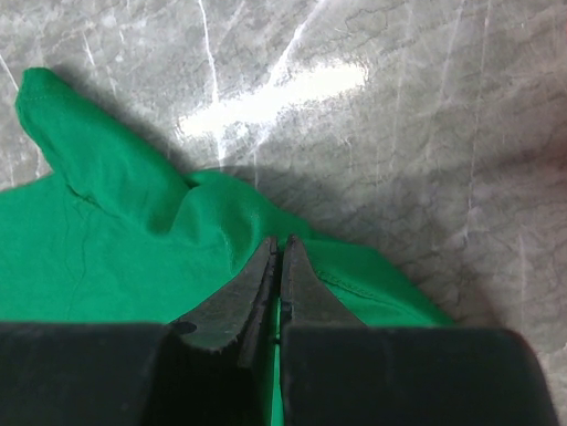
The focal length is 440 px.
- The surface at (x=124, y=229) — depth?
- 0.25 m.
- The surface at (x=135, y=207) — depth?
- 0.23 m.
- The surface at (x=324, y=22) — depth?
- 0.18 m.
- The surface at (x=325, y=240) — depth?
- 0.21 m.
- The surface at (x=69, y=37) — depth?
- 0.23 m.
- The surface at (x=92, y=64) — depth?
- 0.23 m.
